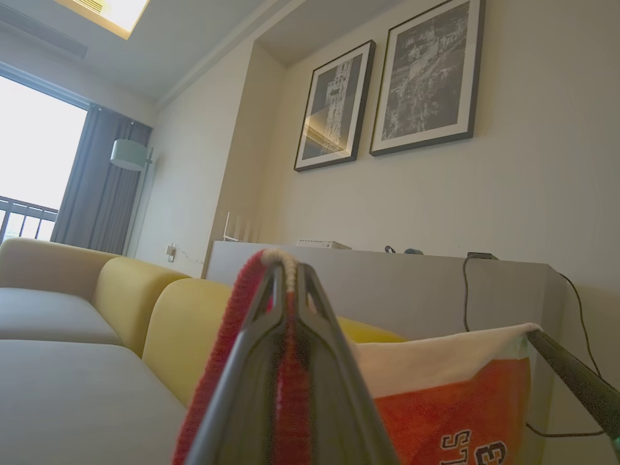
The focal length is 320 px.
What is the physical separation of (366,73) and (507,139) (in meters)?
0.80

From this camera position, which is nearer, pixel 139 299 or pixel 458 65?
pixel 458 65

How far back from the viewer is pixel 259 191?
6.696ft

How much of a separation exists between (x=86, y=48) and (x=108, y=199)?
142.3 centimetres

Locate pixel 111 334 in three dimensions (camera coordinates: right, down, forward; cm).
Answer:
(-91.0, 46.6, 135.7)

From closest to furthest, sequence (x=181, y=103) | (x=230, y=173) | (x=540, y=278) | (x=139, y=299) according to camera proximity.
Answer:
(x=540, y=278) < (x=139, y=299) < (x=230, y=173) < (x=181, y=103)

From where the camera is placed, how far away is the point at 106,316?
1795mm

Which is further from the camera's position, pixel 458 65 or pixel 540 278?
pixel 458 65

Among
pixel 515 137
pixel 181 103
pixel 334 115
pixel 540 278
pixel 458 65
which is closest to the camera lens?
pixel 540 278

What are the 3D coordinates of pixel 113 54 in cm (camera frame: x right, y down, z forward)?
(-181.0, -164.8, 280.2)

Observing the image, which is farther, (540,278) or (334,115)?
(334,115)

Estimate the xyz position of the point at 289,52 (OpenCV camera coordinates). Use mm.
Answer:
(-135, -1182, 2106)

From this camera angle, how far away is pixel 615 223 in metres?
0.83

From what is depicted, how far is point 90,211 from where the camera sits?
10.074 feet

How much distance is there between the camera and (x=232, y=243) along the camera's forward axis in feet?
5.37

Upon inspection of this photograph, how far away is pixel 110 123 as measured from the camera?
10.636ft

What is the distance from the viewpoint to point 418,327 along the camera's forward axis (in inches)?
32.76

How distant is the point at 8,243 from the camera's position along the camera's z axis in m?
1.99

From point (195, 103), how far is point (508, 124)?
232.1 centimetres

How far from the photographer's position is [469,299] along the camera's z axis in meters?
0.76

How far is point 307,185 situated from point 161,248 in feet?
4.39

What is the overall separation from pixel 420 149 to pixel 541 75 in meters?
0.43

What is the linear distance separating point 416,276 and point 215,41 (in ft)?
8.07
